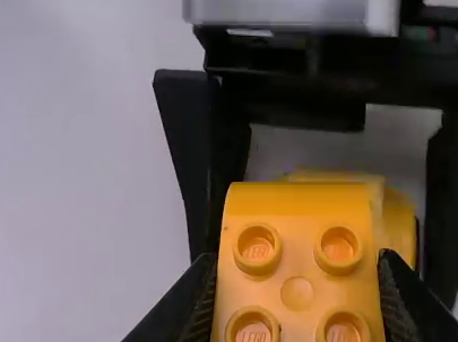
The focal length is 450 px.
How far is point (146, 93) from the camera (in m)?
0.235
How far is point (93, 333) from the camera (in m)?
0.157
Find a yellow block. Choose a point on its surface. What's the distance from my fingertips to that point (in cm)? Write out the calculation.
Where the fingertips would meet: at (297, 277), depth ≈ 9.5 cm
Yellow block: at (296, 296), depth ≈ 8.9 cm
Ahead = object depth − fingertip depth = 8.9 − 9.5 = -0.6 cm
Right of the fingertips ≈ 0.0 cm
Down from the fingertips ≈ 0.2 cm
Total distance = √(ahead² + right² + down²) = √((-0.6)² + 0.0² + 0.2²) = 0.6 cm
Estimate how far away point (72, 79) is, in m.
0.244
